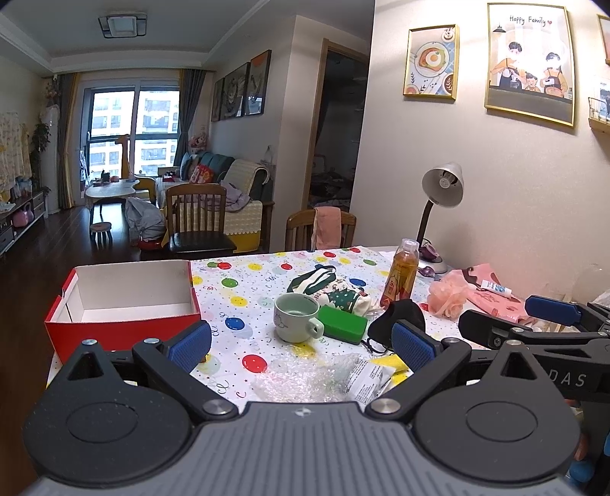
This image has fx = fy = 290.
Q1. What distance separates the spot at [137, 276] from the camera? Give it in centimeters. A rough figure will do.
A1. 55 cm

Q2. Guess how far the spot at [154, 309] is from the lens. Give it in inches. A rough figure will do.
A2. 23 in

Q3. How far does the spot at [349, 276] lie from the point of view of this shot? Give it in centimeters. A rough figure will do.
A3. 87 cm

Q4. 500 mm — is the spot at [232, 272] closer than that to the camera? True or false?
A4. false

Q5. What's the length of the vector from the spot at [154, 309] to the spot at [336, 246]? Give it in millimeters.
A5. 1125 mm

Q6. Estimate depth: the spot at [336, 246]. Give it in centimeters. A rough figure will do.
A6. 156 cm

